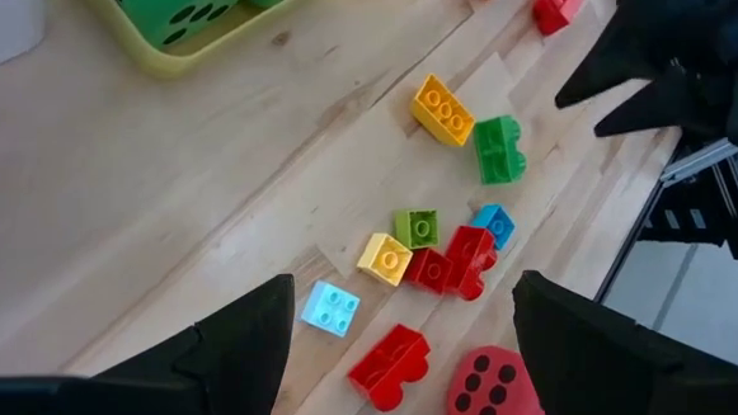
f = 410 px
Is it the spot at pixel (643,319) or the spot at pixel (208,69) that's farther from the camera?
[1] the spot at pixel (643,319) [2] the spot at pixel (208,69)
[1]
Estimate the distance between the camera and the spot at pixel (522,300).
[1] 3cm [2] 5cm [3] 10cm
[3]
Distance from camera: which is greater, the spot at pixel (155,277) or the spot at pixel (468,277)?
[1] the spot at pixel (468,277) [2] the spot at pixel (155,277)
[1]
